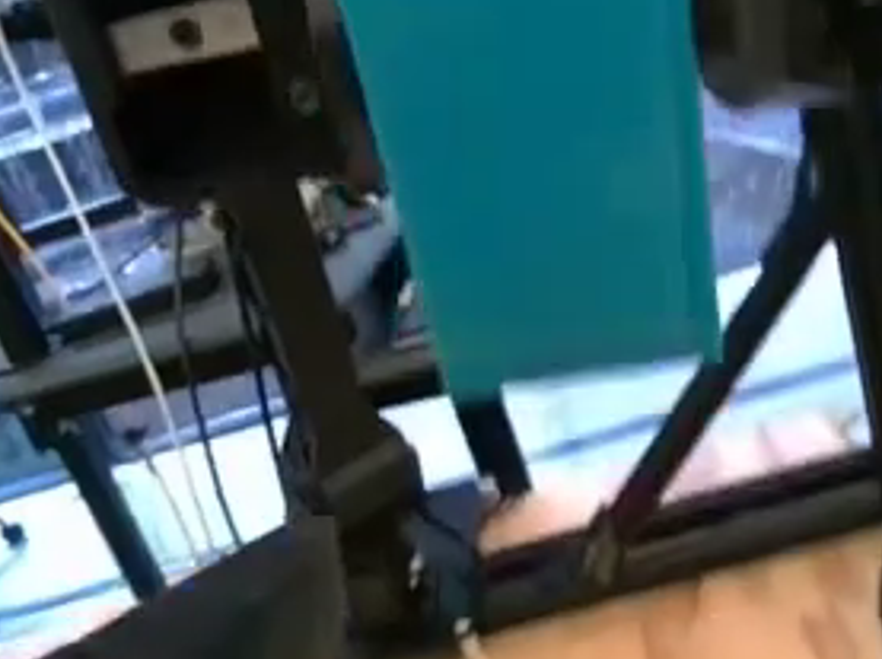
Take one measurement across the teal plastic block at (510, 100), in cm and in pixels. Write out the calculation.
Real size ~ 3.6 cm
Edge pixels: (373, 122), (694, 71)
Apparent size = sqrt((694 - 373)**2 + (122 - 71)**2) = 325 px
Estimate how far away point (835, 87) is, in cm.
16.4
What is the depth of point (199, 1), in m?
0.185
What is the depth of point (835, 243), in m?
0.605
